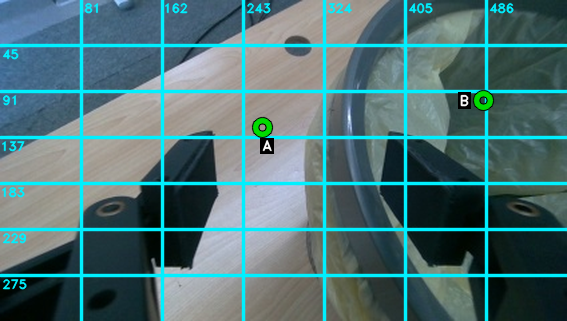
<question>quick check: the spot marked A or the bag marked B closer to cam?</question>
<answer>the bag marked B</answer>
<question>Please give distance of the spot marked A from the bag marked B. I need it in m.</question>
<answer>roughly 0.285m</answer>
